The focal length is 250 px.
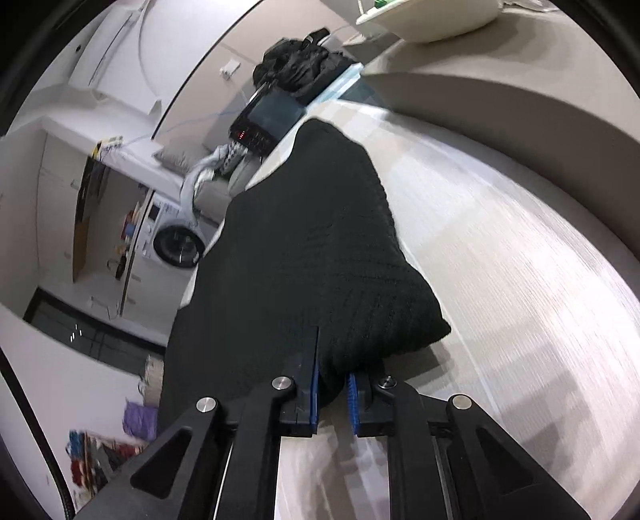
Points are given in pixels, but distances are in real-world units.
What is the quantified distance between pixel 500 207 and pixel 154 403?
2183 mm

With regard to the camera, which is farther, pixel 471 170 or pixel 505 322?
pixel 471 170

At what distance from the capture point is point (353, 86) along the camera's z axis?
708 mm

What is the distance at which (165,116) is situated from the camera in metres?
1.75

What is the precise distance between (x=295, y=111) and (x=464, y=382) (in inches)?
43.71

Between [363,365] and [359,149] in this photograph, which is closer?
[363,365]

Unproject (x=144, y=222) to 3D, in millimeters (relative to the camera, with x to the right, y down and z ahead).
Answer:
(-1792, -501, 1829)

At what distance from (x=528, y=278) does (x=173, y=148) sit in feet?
8.52

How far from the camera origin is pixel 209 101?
6.113 ft

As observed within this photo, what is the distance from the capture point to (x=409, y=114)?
19.8 cm

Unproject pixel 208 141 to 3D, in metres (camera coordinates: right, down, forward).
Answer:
(-1.294, -1.420, 2.102)

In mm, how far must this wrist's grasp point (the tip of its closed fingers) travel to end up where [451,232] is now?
95

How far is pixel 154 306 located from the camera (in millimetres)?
2676

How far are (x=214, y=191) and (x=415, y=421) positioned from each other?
1926 mm

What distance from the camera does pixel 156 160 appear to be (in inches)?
66.17

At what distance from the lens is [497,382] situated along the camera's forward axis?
8.1 centimetres

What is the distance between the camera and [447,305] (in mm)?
117

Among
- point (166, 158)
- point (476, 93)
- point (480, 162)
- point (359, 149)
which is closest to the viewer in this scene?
point (476, 93)

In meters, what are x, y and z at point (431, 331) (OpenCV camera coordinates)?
(0.043, 0.024, 0.094)

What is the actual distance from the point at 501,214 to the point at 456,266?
0.138 ft

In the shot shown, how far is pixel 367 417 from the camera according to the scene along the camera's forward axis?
7.1 centimetres

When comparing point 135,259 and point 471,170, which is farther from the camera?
point 135,259

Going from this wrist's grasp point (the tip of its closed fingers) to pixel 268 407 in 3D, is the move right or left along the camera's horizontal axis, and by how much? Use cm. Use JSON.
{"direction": "left", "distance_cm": 2.1}

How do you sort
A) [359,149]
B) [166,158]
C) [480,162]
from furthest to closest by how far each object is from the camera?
[166,158], [359,149], [480,162]

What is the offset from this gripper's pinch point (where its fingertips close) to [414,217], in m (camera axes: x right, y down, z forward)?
(0.057, -0.075, 0.028)

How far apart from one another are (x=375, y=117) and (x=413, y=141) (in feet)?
0.34

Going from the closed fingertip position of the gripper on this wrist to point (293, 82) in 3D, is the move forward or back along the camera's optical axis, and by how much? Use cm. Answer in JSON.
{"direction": "forward", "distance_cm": 87.1}
